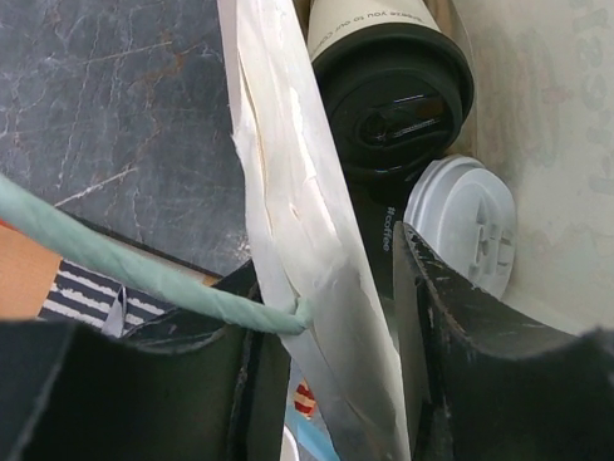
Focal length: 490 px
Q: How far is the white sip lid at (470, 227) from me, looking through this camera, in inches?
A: 9.6
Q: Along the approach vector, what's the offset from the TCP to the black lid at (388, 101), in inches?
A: 3.4
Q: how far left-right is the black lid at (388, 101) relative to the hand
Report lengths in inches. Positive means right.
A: +0.7
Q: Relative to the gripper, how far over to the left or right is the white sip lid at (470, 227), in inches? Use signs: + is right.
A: +2.4
